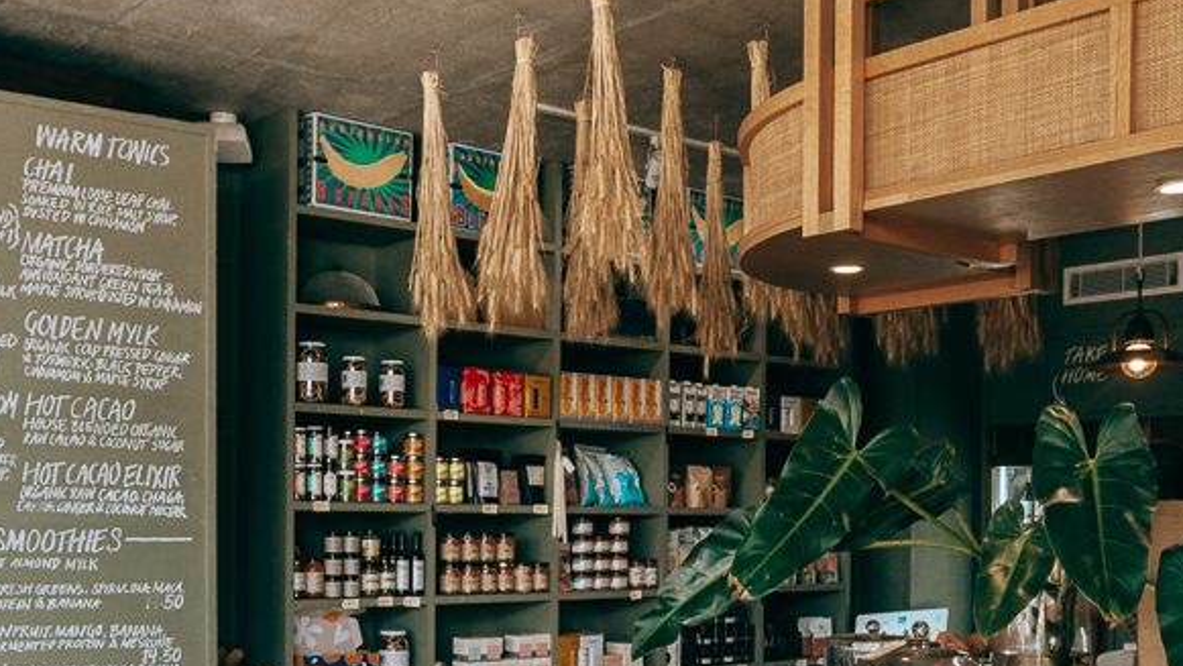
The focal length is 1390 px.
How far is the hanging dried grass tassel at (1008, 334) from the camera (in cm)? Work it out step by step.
Edge pixels: (1008, 295), (1008, 372)
Real size ~ 23.9 cm
Size in the image = 372 - 295 = 77 px
Depth = focal length * real size / size in the image = 1390 * 23.9 / 77 = 431.4 cm
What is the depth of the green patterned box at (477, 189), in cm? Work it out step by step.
Edge pixels: (477, 146), (464, 234)
Real size ~ 32.3 cm
Size in the image = sqrt((477 - 464)**2 + (234 - 146)**2) = 89 px
Depth = focal length * real size / size in the image = 1390 * 32.3 / 89 = 504.5 cm
